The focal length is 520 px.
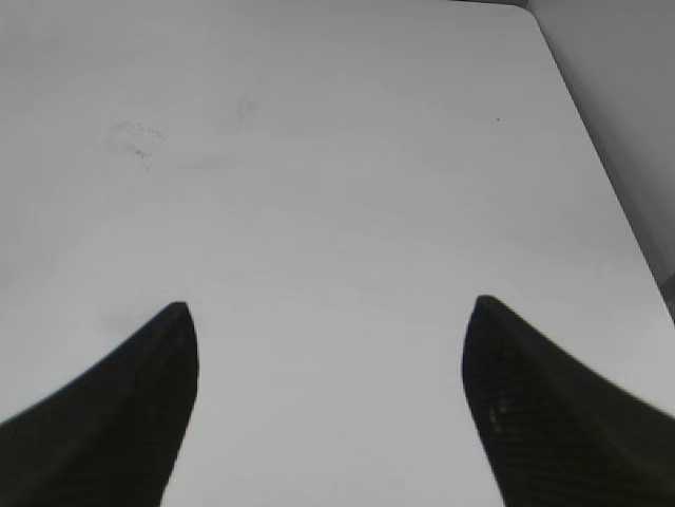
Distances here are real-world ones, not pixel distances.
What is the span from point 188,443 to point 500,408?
24.3cm

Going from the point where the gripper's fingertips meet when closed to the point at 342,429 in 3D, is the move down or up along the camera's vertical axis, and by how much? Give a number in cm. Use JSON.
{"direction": "down", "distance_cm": 9.0}

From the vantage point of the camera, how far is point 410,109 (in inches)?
19.22

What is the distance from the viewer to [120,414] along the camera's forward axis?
0.262 ft

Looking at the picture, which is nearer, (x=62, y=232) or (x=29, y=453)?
(x=29, y=453)

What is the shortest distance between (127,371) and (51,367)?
27.3 cm

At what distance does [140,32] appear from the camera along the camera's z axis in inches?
20.77

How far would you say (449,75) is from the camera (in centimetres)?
52.5

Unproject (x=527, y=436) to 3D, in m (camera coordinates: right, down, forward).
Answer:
(0.033, 0.035, 0.090)

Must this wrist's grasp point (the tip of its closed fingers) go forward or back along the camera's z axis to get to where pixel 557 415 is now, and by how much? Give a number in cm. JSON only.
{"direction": "back", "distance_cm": 4.2}

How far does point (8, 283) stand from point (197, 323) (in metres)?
0.129

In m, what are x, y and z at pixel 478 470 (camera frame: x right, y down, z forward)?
(0.080, 0.136, 0.301)

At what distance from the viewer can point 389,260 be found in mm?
384

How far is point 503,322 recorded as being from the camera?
104mm

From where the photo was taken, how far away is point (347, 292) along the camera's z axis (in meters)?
0.364

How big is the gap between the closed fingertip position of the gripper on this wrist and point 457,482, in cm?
22.0

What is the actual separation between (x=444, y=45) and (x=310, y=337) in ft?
1.204

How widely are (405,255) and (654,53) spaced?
0.292 metres

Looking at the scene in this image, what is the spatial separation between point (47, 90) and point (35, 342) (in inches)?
9.90

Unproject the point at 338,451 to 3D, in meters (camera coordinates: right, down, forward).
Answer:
(-0.001, 0.125, 0.301)

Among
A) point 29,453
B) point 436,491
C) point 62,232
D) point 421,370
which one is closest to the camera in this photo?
point 29,453

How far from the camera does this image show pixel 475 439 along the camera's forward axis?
311 mm

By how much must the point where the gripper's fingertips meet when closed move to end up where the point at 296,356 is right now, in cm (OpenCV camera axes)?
(-2.6, 5.3, 21.2)

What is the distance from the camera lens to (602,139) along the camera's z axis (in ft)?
1.704

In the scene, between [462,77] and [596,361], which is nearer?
[596,361]

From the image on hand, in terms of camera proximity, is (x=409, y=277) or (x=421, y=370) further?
(x=409, y=277)

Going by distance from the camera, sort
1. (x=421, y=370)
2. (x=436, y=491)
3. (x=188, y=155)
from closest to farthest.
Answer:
(x=436, y=491)
(x=421, y=370)
(x=188, y=155)
